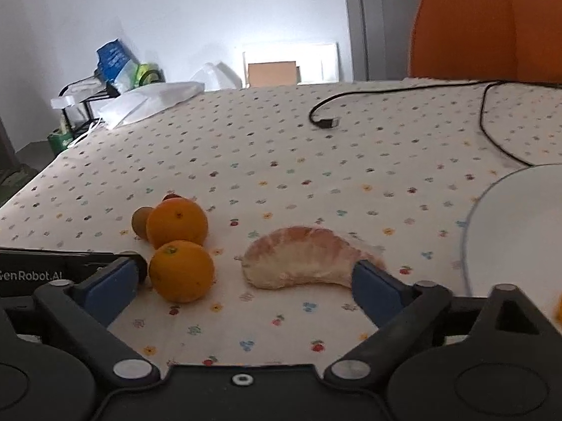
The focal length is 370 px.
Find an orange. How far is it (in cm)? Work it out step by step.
Position in the image: (181, 267)
Endpoints: (149, 271), (214, 271)
Apparent span = 214 − 149 = 65 px
True span ≈ 3.9 cm
Depth = focal length × true span / apparent span = 370 × 3.9 / 65 = 22.2 cm
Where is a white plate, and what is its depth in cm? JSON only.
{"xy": [529, 230], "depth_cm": 18.3}
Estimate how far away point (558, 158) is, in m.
0.260
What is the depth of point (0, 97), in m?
2.385
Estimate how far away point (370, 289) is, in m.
0.112
